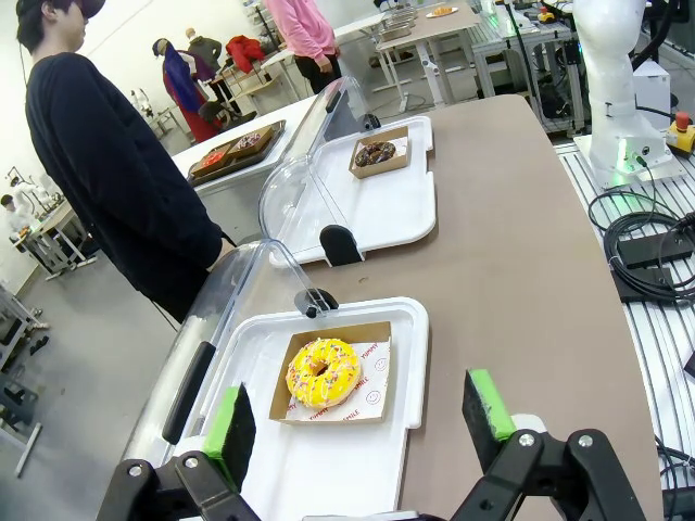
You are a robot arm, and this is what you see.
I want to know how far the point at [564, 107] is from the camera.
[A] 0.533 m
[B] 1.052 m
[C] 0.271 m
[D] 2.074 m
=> D
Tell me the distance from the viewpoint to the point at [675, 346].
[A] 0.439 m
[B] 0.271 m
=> A
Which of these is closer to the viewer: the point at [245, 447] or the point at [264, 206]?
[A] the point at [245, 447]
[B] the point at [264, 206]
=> A
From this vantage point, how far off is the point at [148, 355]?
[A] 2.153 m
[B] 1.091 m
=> A
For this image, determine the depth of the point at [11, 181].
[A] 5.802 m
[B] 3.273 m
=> B
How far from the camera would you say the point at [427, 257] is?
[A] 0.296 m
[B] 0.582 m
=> B
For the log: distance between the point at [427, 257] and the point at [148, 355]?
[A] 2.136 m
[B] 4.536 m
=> A
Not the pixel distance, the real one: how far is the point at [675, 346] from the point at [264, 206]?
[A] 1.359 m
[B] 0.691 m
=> B
